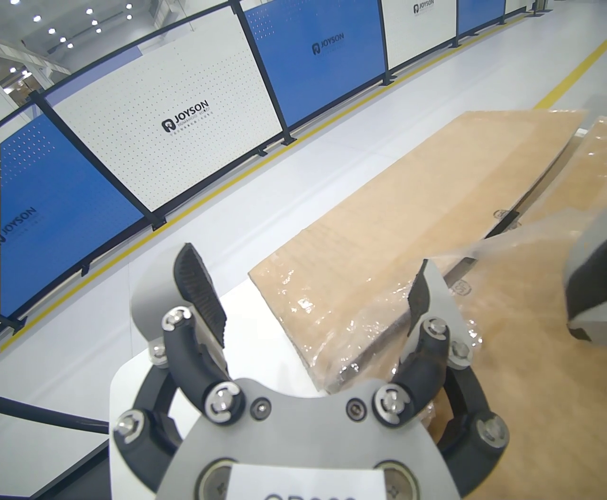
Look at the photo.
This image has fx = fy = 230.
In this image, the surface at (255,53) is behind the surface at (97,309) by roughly 0.28 m.
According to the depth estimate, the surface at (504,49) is 2.33 m from the camera.
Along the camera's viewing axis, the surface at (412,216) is 0.16 m out.
